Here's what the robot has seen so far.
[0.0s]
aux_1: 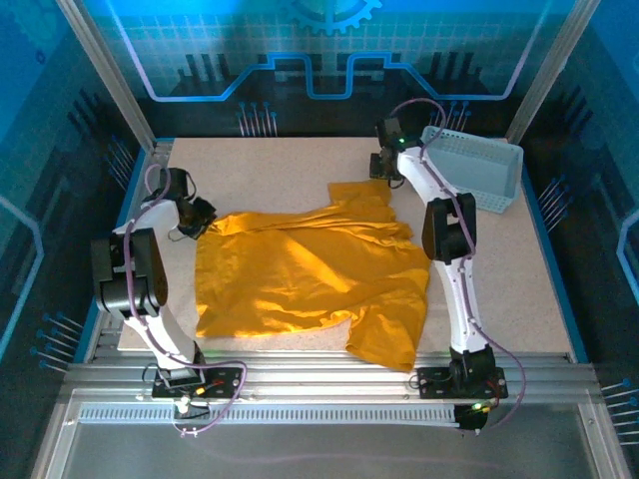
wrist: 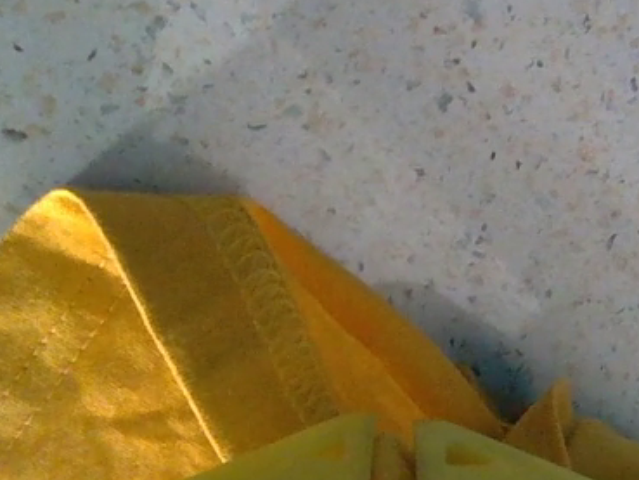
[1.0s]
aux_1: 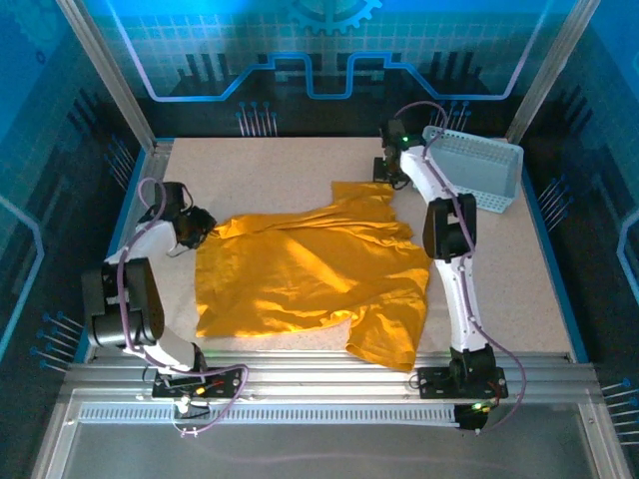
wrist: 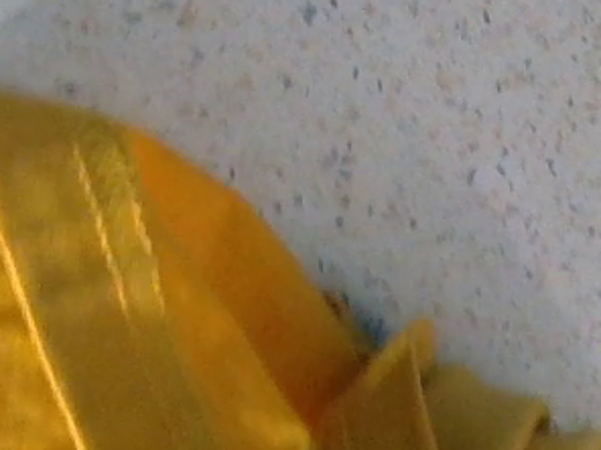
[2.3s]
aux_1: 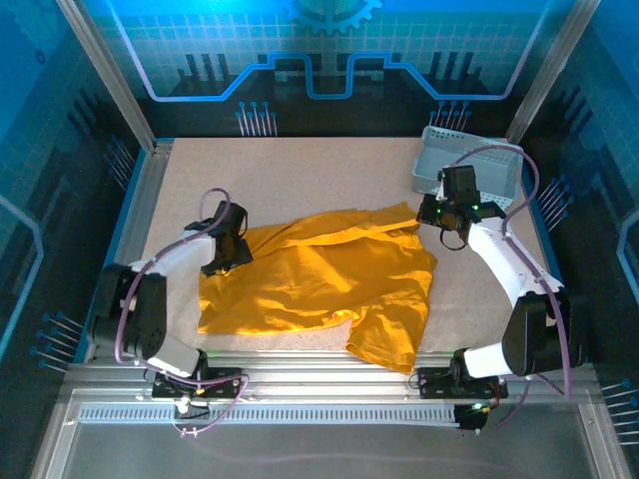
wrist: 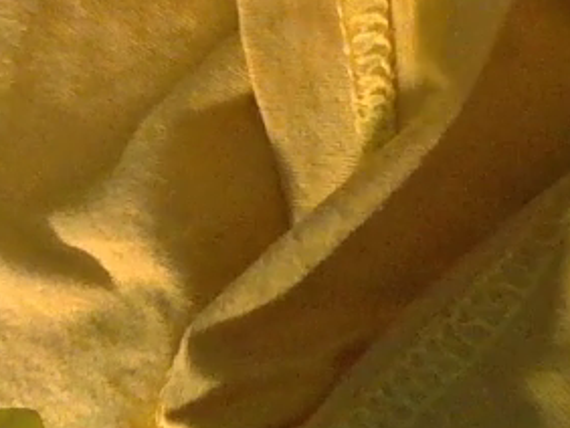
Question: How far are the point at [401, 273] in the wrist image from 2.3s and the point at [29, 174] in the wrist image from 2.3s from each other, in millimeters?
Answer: 59

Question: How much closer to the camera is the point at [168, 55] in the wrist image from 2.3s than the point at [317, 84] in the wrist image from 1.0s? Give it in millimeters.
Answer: 52

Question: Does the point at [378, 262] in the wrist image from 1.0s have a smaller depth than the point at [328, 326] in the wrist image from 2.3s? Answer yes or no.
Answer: no

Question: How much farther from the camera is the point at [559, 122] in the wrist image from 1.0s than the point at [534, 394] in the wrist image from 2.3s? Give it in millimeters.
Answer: 123

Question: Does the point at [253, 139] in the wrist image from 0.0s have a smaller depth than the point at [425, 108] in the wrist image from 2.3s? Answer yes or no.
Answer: no

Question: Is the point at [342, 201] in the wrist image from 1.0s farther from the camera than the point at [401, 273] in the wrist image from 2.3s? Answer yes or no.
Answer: yes

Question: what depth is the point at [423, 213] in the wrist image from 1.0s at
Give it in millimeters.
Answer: 191

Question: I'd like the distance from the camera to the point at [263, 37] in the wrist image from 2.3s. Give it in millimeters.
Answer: 111

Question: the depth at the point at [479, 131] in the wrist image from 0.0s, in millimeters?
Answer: 139

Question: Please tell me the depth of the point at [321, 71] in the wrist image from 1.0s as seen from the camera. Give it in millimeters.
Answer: 171

